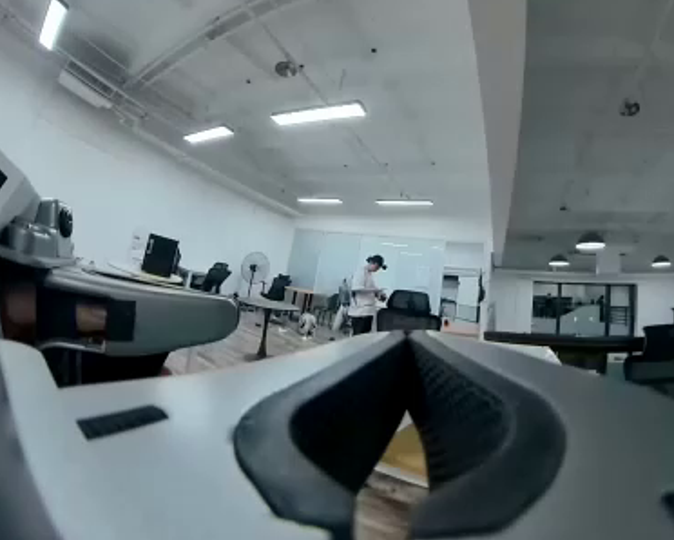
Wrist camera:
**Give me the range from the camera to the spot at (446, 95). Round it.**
Estimated at 2.3 m.

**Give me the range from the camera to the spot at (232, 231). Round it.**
Estimated at 5.4 m.

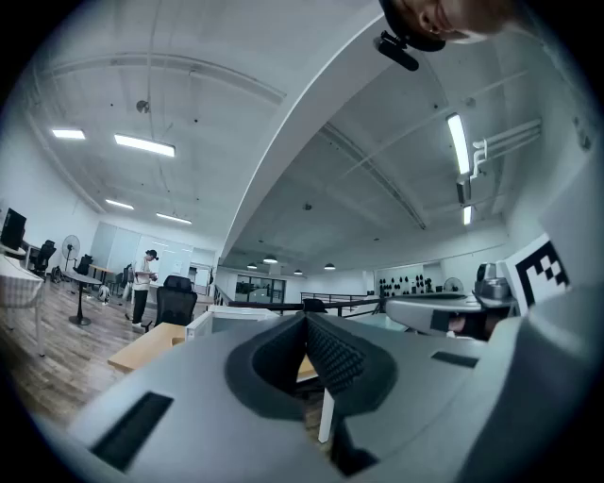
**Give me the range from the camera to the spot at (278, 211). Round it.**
Estimated at 3.4 m.

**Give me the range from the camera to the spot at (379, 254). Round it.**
Estimated at 4.8 m.

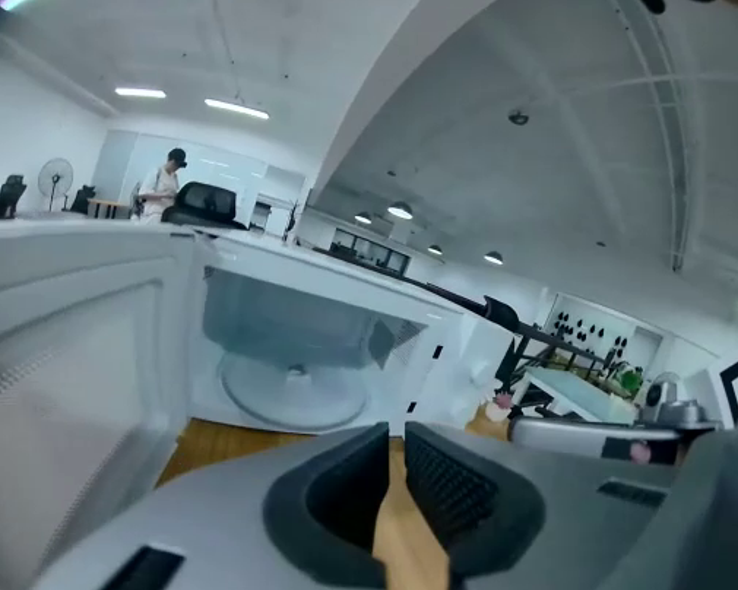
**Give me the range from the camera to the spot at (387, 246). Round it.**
Estimated at 6.0 m.

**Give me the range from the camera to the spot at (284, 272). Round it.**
Estimated at 0.2 m.

